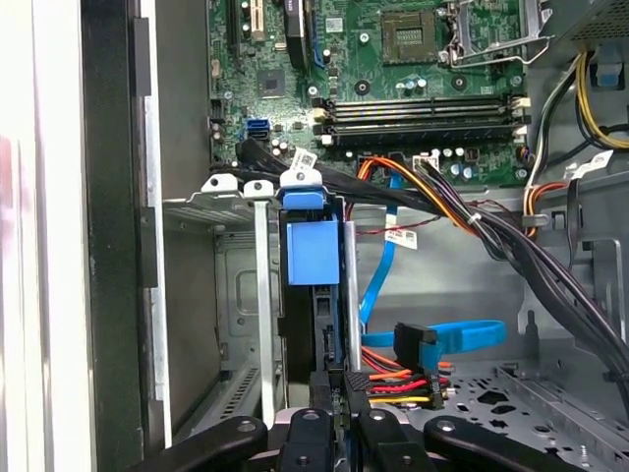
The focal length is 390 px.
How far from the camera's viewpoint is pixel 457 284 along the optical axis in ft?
1.036

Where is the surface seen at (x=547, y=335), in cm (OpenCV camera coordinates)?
(15.6, 6.3, 25.5)

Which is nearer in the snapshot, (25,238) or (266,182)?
(266,182)

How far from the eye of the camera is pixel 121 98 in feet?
0.489

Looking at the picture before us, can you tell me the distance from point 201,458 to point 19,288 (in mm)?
326

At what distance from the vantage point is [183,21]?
0.826 ft

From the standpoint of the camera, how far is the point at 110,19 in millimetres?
149

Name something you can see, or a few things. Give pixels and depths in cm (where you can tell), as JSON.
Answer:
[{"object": "white tag", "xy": [400, 236], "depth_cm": 25.7}, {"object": "disk", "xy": [313, 251], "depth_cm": 16.2}, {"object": "blue flat cable", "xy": [462, 337]}]

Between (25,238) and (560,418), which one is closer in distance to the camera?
(560,418)

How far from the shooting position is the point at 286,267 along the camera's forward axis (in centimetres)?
16.3

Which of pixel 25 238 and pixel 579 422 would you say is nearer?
pixel 579 422

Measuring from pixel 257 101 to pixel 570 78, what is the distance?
236 mm

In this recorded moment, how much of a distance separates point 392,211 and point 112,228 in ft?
0.563

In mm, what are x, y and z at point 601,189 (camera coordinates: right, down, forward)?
(166, -29, 221)

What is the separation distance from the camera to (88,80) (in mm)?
149

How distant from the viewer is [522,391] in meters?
0.261

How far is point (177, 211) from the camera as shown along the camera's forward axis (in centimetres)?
19.8

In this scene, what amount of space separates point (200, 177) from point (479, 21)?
245mm
